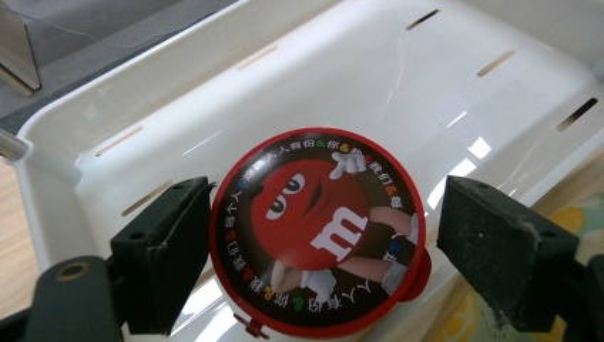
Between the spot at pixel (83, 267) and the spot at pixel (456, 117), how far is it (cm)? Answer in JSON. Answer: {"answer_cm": 19.8}
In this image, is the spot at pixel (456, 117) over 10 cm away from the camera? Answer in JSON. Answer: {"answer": true}
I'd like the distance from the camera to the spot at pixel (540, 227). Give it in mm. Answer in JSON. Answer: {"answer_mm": 66}
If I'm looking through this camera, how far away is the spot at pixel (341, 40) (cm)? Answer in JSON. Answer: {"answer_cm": 24.1}
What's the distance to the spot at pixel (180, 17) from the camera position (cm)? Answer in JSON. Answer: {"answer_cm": 154.9}
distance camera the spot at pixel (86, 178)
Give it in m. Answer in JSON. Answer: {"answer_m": 0.214}
